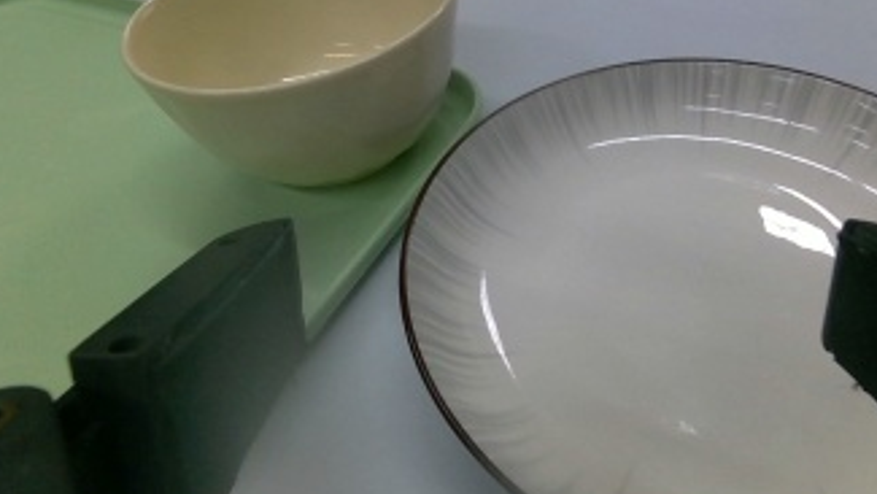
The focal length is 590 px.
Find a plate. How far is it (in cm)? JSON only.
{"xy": [694, 287], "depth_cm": 18.8}
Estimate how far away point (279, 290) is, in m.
0.081
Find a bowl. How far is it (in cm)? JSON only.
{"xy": [298, 55], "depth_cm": 27.1}
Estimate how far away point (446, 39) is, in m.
0.211
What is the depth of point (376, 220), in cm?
22.2
